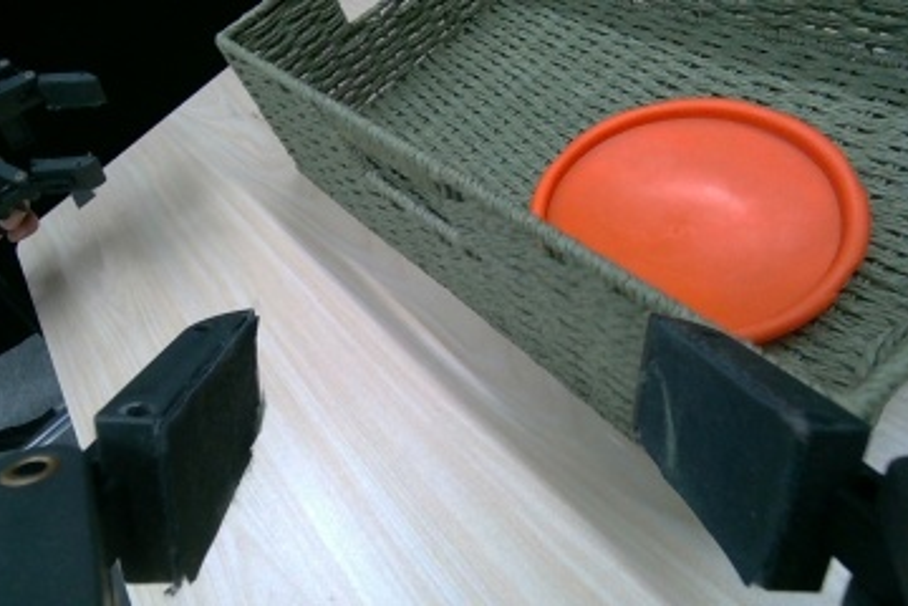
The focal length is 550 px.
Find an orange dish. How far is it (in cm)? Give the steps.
Location: (702, 208)
Edges: (596, 125), (849, 277)
Span in the image = sqrt((849 - 596)**2 + (277 - 125)**2) = 295 px
Real span ~ 13.8 cm
Depth = focal length * real span / span in the image = 550 * 13.8 / 295 = 25.7 cm
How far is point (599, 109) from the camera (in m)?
0.357
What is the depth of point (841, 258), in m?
0.235
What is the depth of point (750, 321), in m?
0.242
